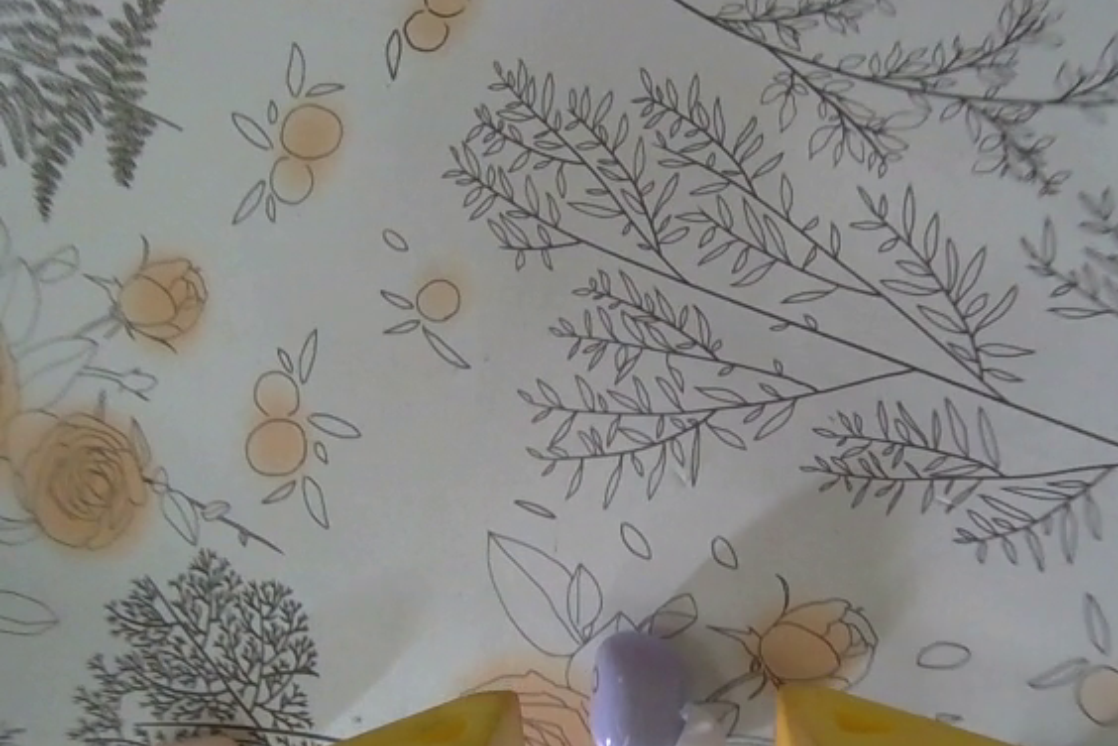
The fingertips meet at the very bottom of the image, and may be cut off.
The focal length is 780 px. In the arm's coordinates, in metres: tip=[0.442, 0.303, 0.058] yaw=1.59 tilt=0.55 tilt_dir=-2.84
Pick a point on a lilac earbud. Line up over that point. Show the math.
Lilac earbud: at (645, 721)
Spot straight below the gripper: (682, 666)
Offset right in the image ≈ -0.005 m
Offset up in the image ≈ -0.008 m
Image right, in the arm's axes = (cos(yaw), sin(yaw)) = (cos(1.59), sin(1.59)) = (-0.019, 1.000)
Image up, in the arm's axes = (-sin(yaw), cos(yaw)) = (-1.000, -0.019)
Move = offset right · image right + offset up · image up = -0.005 · (-0.019, 1.000) + (-0.008) · (-1.000, -0.019) = (0.008, -0.005) m
New position = tip + move = (0.442, 0.303) + (0.008, -0.005) = (0.450, 0.298) m
Distance to move = √(0.008² + (-0.005)²) = 0.009 m
Lined up before moving (within 0.02 m)? 0.009 < 0.02, so yes
